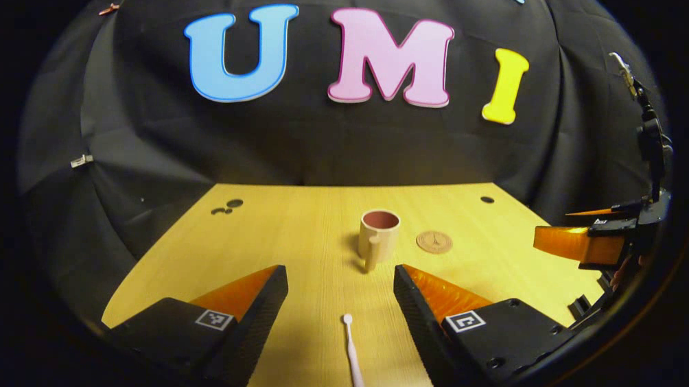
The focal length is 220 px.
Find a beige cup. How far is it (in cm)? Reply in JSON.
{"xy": [379, 239], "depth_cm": 35.3}
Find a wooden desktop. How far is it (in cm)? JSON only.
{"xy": [316, 227], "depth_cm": 51.6}
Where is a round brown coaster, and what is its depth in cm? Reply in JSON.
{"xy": [434, 241], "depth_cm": 46.7}
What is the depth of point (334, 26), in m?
0.426
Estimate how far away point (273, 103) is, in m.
0.523
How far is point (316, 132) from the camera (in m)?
0.591
